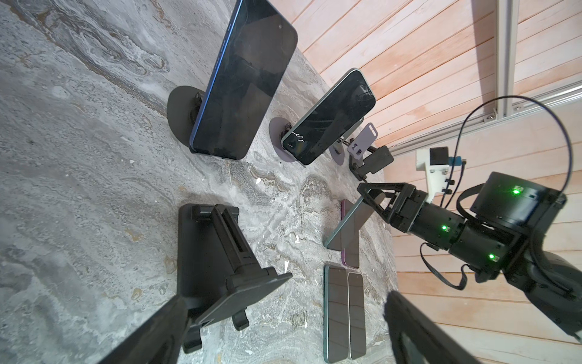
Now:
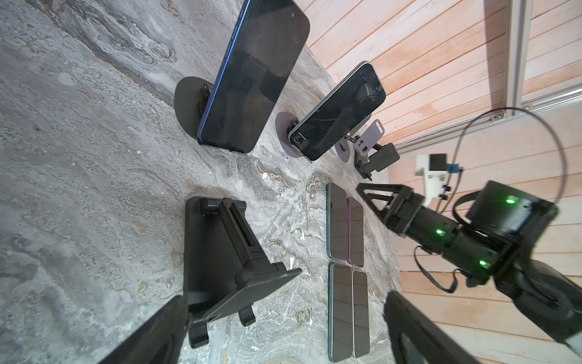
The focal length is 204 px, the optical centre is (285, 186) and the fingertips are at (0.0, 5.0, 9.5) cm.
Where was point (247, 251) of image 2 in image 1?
[238, 257]
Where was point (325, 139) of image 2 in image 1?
[321, 142]
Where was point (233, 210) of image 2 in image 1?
[225, 217]
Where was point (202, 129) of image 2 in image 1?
[194, 137]
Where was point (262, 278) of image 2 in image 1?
[252, 283]
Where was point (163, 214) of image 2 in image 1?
[156, 222]
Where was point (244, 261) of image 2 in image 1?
[235, 267]
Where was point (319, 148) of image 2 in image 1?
[315, 151]
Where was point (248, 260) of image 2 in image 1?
[239, 265]
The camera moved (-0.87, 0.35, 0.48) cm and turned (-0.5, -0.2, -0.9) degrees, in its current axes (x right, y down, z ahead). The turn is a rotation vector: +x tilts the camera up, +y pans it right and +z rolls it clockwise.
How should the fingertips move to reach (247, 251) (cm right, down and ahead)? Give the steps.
In image 1: (238, 257)
Lens distortion: small
Without the rotation = (238, 257) rotated by (0.5, 0.2, 0.9) degrees = (238, 254)
Parallax in x = 238 - 247 = -9 px, too small to triangulate
Depth by eye ≈ 17.5 cm
Right of the camera ≈ -3.3 cm
Down from the camera ≈ 5.2 cm
From the fingertips = (right, down, depth) - fingertips = (-3.3, 5.2, 17.5) - (0.0, 5.0, 9.5) = (-3.3, 0.2, 8.0) cm
Would closing now pinch that exact spot? no
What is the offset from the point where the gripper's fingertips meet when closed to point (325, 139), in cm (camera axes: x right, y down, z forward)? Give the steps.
In image 1: (321, 142)
Lens distortion: small
Without the rotation = (321, 142) rotated by (0.5, 0.2, 0.9) degrees = (323, 141)
Parallax in x = 323 - 325 = -2 px, too small to triangulate
Depth by eye ≈ 31.1 cm
Right of the camera ≈ 6.0 cm
Down from the camera ≈ -6.6 cm
From the fingertips = (right, down, depth) - fingertips = (6.0, -6.6, 31.1) - (0.0, 5.0, 9.5) = (6.0, -11.6, 21.6) cm
Would closing now pinch that exact spot? no
